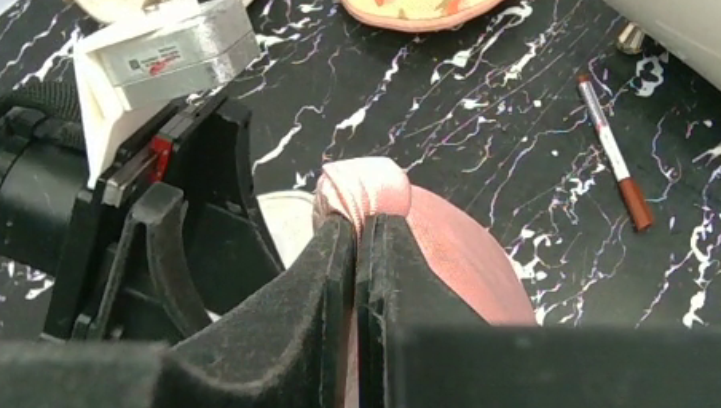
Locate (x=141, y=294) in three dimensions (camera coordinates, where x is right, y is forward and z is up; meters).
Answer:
(-0.077, 0.251, -0.031)

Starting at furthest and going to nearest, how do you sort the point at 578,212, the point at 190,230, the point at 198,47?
the point at 578,212
the point at 190,230
the point at 198,47

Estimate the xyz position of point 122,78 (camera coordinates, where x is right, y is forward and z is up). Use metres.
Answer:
(-0.079, 0.232, 0.042)

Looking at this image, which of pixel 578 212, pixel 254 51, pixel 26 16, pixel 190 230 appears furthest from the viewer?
pixel 26 16

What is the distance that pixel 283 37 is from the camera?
637 millimetres

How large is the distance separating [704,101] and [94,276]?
1.595 feet

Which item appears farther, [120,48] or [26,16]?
[26,16]

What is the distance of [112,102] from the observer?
0.234 m

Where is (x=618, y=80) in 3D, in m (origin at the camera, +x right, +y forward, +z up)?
(0.217, 0.564, 0.104)

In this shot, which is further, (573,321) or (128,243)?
(573,321)

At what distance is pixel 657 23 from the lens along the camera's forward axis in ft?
1.569

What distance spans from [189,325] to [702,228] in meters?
0.399

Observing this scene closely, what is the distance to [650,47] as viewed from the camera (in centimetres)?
57.2

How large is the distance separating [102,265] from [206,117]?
2.90 inches

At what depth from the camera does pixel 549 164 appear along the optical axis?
541mm

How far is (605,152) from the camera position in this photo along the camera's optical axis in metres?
0.536

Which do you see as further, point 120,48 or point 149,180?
point 149,180

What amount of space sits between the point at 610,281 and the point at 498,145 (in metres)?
0.137

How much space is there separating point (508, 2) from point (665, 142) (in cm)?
19.3

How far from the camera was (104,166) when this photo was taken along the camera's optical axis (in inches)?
9.43

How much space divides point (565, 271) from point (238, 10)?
347mm

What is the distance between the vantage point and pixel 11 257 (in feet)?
0.893

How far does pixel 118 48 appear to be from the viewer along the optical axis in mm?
228
